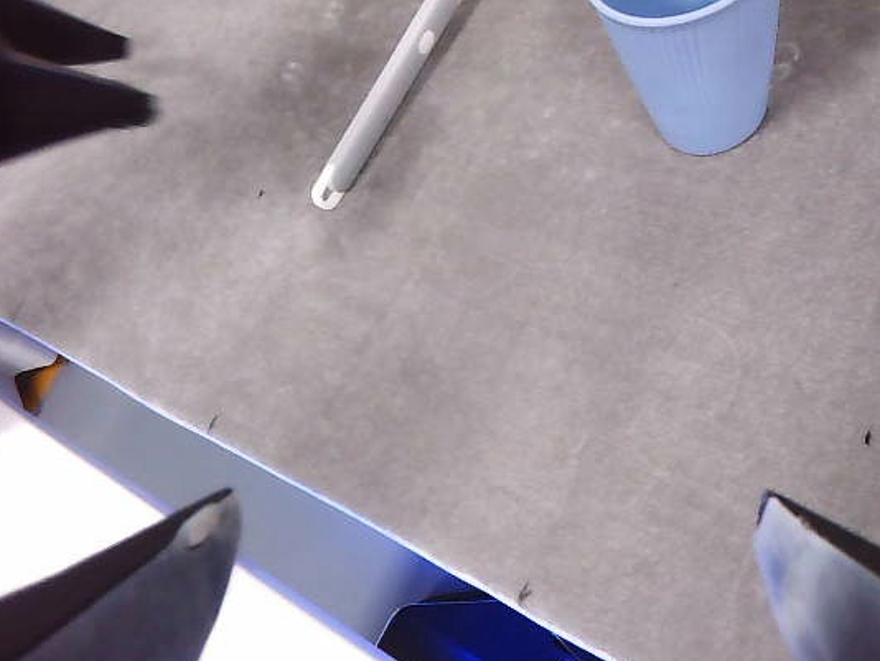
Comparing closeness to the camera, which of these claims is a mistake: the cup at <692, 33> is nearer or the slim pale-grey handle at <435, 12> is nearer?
the slim pale-grey handle is nearer

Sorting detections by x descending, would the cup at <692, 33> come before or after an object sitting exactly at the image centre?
before

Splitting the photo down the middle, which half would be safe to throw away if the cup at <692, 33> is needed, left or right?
left

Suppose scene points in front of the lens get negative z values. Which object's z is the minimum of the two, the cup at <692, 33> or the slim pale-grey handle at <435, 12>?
the slim pale-grey handle

